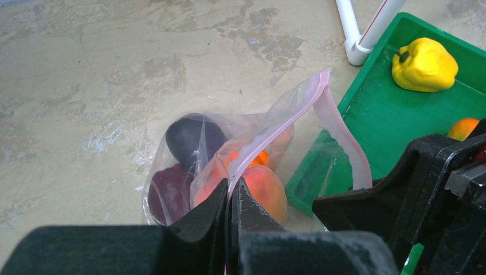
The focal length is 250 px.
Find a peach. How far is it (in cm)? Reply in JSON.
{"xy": [265, 186], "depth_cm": 19.7}
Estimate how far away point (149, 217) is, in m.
0.37
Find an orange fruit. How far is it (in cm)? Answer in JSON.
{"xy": [459, 132], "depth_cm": 35.9}
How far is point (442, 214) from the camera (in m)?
0.11
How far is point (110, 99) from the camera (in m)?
0.43
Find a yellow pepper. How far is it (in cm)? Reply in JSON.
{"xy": [424, 65], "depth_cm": 37.0}
